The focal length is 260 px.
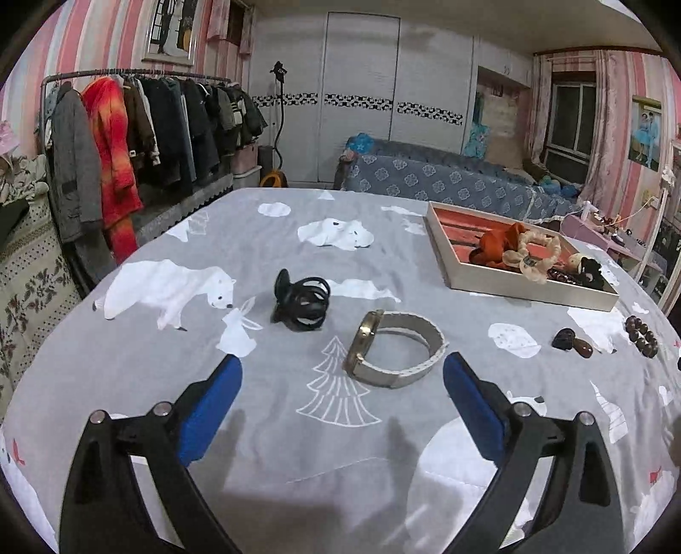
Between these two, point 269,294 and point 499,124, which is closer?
point 269,294

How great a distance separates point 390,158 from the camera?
4.584ft

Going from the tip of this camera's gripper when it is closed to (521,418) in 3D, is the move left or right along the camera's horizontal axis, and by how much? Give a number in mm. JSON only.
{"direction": "right", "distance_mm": 54}

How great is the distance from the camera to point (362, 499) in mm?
106

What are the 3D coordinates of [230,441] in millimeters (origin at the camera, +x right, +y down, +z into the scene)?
(-68, 99, 128)

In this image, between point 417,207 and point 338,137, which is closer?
point 417,207

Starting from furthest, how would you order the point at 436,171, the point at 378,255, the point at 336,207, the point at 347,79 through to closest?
the point at 347,79 → the point at 436,171 → the point at 336,207 → the point at 378,255

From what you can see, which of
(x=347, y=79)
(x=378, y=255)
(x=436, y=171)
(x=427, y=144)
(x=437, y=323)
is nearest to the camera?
(x=437, y=323)

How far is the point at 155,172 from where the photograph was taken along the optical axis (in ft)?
4.060

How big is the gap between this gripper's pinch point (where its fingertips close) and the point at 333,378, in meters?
0.062

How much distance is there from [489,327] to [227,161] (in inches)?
105.47

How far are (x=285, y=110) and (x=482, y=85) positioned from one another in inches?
109.30

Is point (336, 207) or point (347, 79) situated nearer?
point (336, 207)

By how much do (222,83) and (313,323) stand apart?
8.124 ft

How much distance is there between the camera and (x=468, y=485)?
0.108m

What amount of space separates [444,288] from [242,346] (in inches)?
8.77

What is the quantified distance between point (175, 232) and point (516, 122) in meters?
4.268

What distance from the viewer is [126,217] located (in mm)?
881

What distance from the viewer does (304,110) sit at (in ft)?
9.478

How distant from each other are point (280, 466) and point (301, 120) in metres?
3.633

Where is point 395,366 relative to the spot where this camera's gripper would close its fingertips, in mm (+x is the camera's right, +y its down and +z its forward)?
(42, 33, 62)

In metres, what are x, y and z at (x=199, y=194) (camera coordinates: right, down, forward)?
(-1.113, -0.667, 1.772)

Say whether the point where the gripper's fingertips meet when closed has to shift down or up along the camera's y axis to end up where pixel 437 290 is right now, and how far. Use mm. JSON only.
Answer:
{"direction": "up", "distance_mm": 23}

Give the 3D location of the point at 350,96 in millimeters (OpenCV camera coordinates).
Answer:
(129, -2341, 2770)

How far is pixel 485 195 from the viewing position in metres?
1.439

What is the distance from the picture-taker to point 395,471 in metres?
0.121

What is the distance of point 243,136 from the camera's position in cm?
203.0
